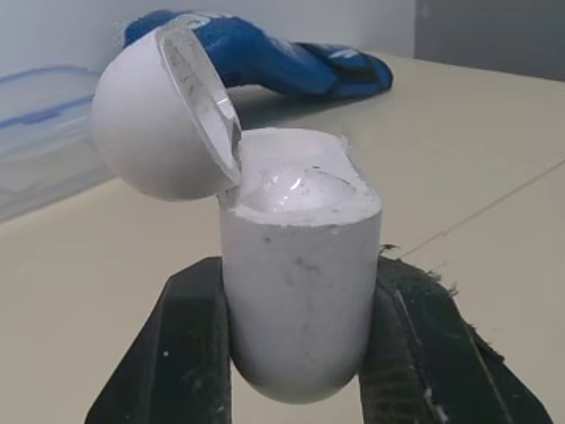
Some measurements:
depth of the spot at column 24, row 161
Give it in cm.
Its depth is about 47.1 cm.
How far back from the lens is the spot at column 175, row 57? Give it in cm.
7.6 cm, roughly.
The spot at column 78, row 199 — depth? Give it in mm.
Somewhere near 498 mm.
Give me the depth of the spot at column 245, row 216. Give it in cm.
Depth: 7.5 cm.
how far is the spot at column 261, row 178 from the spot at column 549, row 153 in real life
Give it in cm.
Somewhere around 50.7 cm.
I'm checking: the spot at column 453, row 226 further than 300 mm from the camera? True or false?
true
